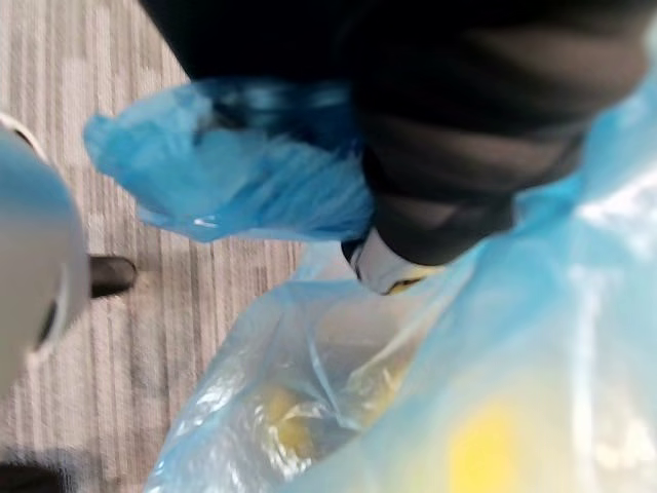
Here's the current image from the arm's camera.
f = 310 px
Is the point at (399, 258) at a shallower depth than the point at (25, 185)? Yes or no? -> yes
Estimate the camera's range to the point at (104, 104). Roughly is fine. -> 0.54 meters
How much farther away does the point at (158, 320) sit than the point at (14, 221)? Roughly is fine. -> 0.41 meters
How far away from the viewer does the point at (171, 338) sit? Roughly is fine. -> 0.56 meters
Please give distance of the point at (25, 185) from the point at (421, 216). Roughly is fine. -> 0.21 meters
